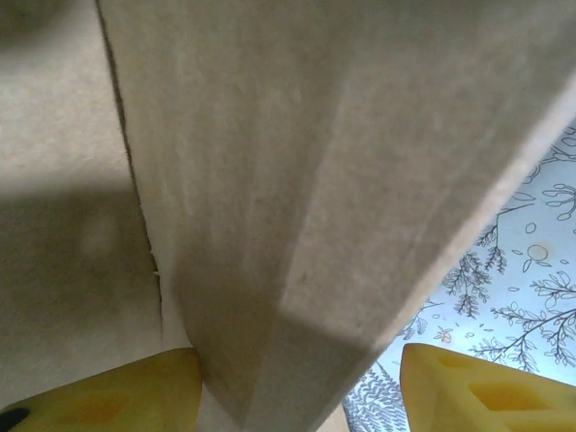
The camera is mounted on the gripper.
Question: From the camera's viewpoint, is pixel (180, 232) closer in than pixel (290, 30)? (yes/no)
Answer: no

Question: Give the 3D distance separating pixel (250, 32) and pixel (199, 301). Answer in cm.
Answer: 6.1

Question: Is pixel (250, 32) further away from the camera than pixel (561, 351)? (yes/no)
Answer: no

